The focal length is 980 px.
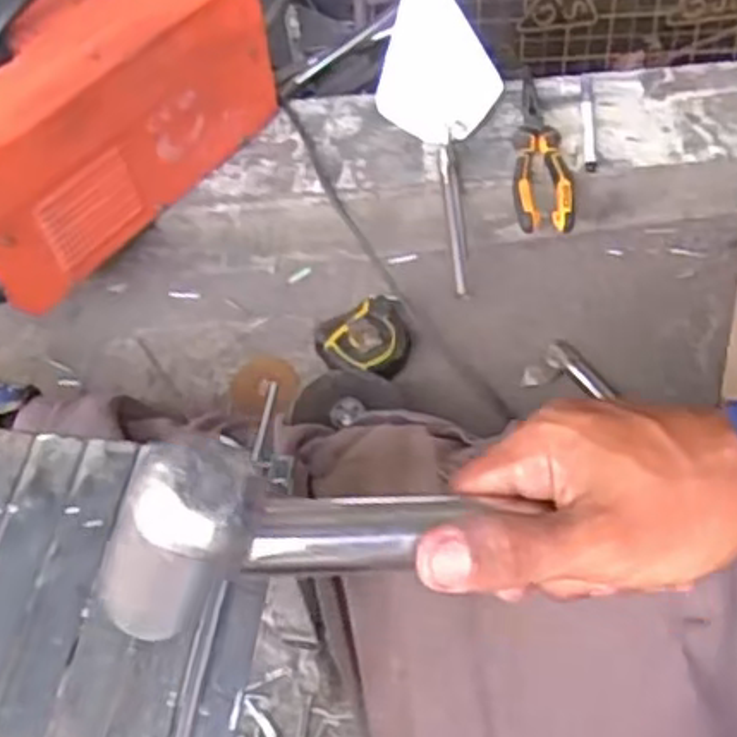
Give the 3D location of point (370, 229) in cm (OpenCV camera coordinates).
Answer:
(0.2, -14.3, 99.3)

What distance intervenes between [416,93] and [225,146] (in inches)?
7.88

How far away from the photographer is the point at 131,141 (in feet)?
2.794

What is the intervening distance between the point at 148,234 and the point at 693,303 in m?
0.540

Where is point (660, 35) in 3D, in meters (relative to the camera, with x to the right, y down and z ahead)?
(0.334, -0.381, 1.070)

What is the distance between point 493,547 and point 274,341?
65.9 cm

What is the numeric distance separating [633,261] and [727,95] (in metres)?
0.206

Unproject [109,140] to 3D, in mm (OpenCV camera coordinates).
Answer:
(-218, -194, 827)

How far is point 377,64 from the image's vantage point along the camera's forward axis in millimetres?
1260

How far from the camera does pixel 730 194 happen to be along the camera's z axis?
97.8 cm

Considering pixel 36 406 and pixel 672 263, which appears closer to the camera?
pixel 36 406

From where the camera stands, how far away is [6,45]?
2.504 ft

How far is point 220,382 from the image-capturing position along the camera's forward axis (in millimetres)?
961

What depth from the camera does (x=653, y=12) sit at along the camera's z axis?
105.1cm

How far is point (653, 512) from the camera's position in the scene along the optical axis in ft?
1.084

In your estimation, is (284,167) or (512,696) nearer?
(512,696)

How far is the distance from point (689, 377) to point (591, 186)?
210 millimetres

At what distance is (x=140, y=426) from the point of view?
771mm

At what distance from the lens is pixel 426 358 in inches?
37.10

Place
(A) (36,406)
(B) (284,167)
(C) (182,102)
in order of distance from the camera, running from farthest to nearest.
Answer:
(B) (284,167) > (C) (182,102) > (A) (36,406)

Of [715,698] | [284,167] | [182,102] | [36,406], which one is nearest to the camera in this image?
[715,698]

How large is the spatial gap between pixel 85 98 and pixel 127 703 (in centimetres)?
51.2
